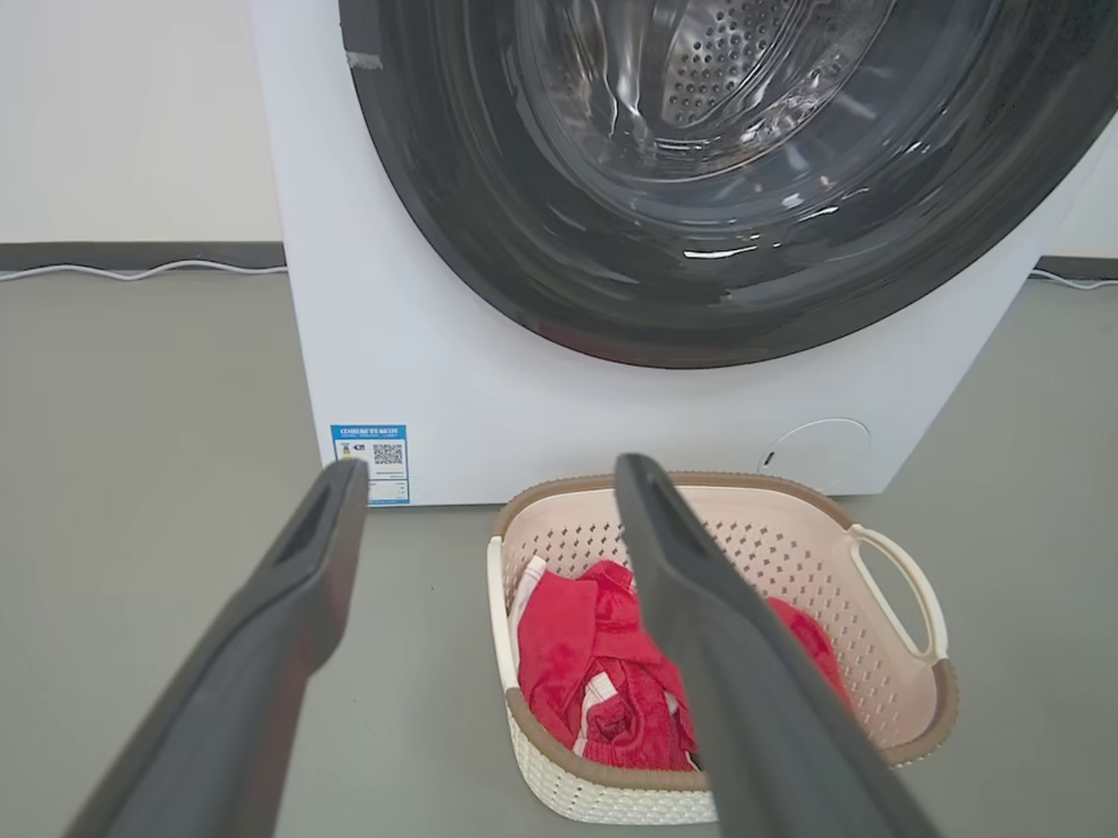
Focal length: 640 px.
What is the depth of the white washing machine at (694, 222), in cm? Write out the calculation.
True size: about 58.2 cm
Edge pixels: (283, 222), (1059, 222)
Apparent size = 1059 - 283 = 776 px
Depth = focal length * true size / apparent size = 640 * 58.2 / 776 = 48.0 cm
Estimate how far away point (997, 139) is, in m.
0.41
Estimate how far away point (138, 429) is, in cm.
71.1
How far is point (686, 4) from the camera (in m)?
0.40
